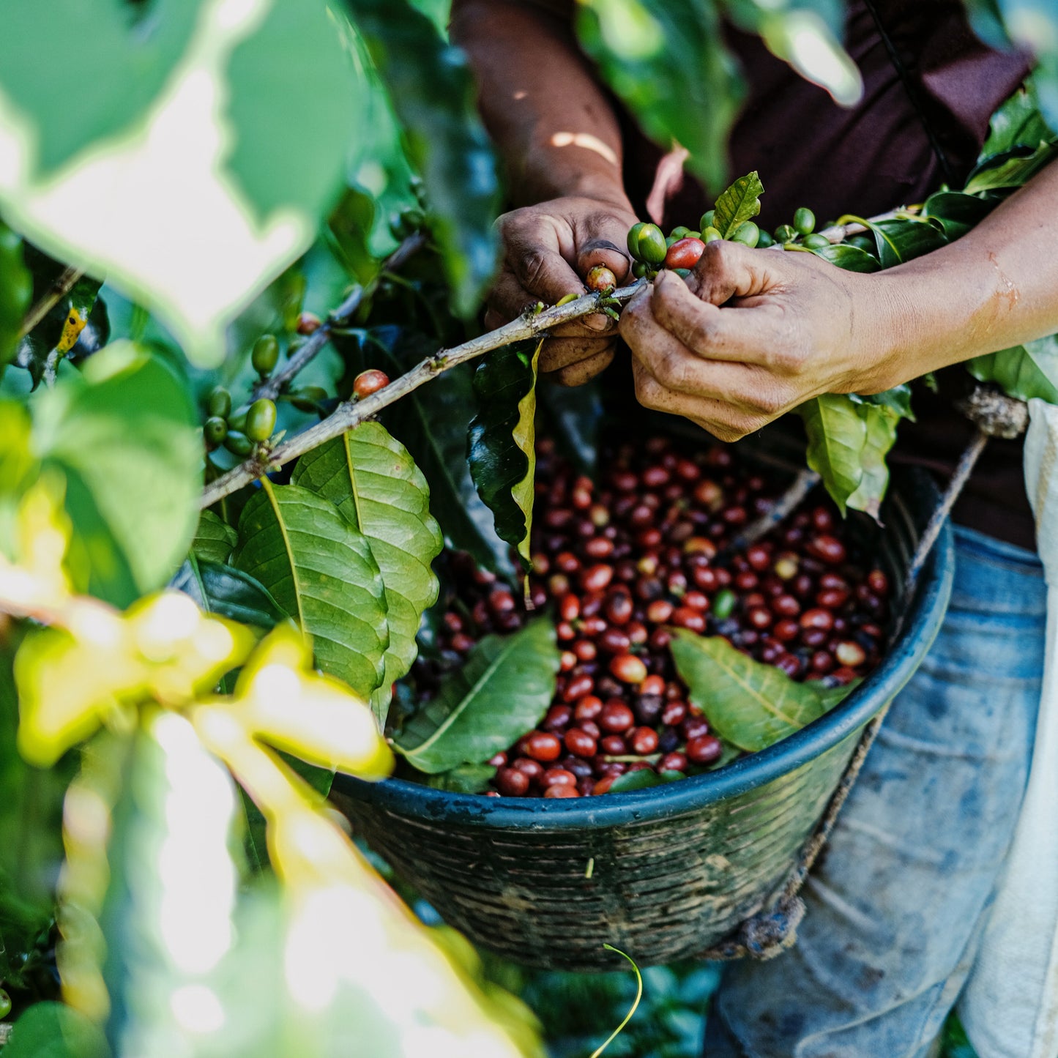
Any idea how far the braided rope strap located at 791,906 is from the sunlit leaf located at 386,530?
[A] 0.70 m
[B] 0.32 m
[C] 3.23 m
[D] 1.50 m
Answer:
B
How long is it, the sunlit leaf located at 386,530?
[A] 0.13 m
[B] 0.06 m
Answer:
A
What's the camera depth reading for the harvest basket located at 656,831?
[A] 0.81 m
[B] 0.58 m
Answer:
B
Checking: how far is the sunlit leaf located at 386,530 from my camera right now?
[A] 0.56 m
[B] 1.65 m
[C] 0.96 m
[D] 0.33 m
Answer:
A
